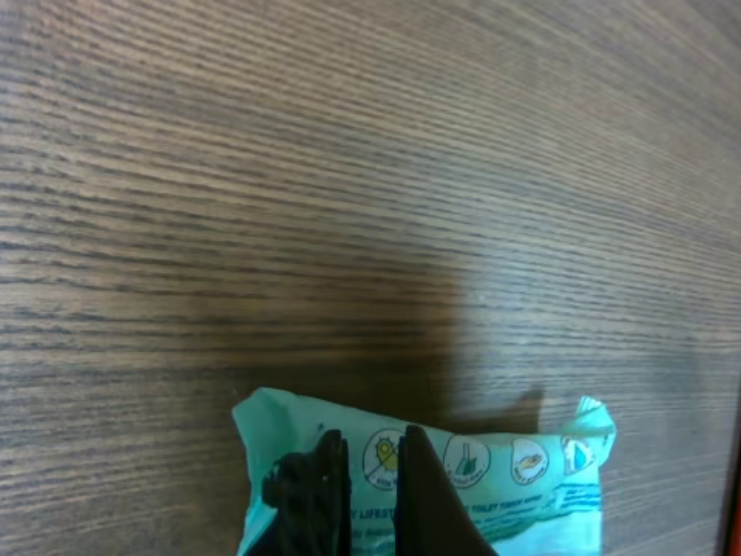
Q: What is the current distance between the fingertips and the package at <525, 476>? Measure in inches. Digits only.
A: 2.1
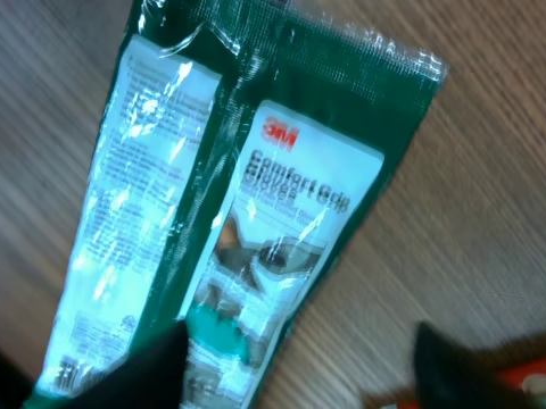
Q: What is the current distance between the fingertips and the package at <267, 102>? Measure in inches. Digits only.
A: 4.5
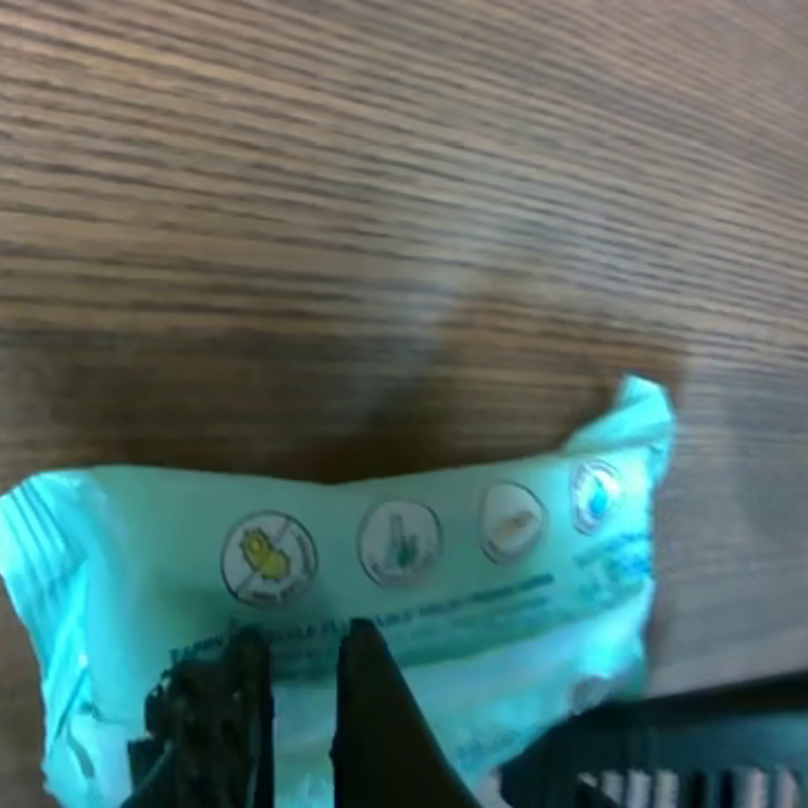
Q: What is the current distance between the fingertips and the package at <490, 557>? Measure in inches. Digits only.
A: 1.7
